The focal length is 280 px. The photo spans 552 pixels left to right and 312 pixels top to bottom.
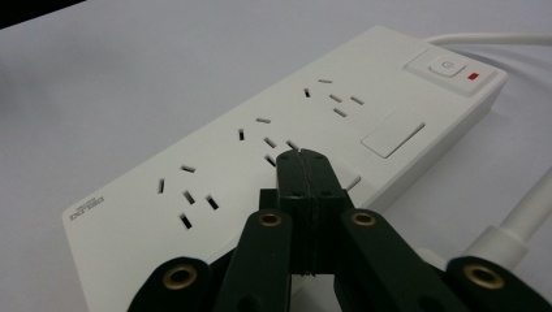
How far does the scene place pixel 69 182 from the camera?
164 millimetres

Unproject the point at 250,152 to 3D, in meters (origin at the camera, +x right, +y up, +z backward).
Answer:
(-0.011, 0.001, -0.130)

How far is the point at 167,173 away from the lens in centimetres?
12.8

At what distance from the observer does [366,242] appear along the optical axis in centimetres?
6.1

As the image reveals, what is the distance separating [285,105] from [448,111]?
0.255ft

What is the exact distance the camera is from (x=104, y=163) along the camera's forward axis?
171 mm

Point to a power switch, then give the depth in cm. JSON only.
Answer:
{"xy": [447, 66], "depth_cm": 14.9}

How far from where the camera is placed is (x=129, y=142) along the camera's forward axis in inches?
7.09

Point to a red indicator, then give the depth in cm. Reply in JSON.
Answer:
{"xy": [473, 77], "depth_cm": 14.2}

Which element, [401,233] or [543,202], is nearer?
[543,202]

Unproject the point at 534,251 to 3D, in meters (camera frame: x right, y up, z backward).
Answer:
(0.103, -0.038, -0.112)

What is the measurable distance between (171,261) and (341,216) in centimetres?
4.1

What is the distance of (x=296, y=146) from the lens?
0.129m

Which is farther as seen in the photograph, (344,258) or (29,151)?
(29,151)

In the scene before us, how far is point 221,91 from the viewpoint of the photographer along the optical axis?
0.203 m

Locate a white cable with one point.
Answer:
(520, 220)

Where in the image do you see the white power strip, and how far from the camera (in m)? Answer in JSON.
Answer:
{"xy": [195, 161], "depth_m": 0.130}

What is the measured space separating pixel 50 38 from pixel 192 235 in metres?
0.318

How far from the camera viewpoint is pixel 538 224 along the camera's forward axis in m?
0.079

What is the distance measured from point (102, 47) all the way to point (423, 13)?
29.5cm

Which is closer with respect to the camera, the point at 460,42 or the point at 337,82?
the point at 337,82
